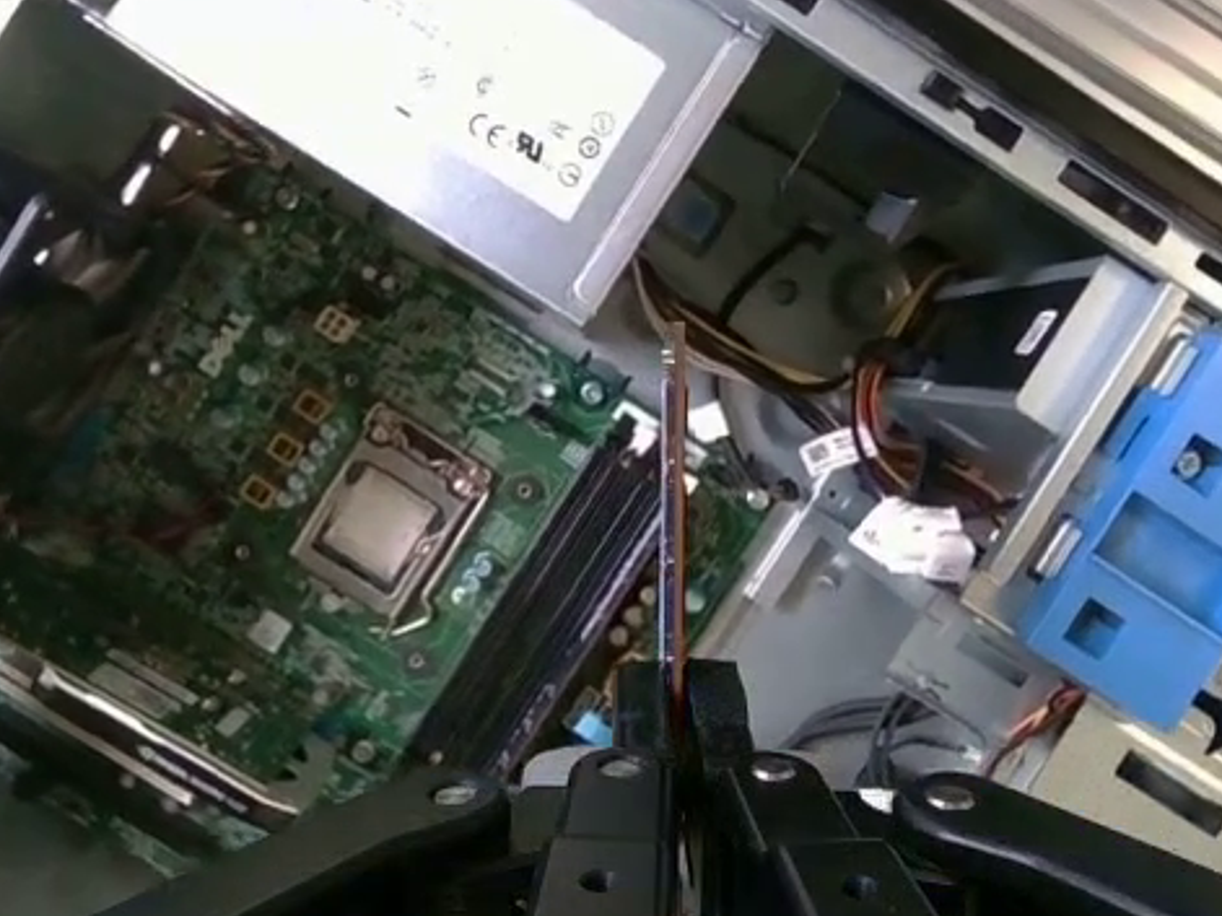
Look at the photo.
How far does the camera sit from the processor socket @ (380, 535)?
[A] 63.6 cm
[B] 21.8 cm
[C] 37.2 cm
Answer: [C] 37.2 cm
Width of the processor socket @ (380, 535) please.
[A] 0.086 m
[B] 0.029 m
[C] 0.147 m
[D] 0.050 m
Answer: [D] 0.050 m
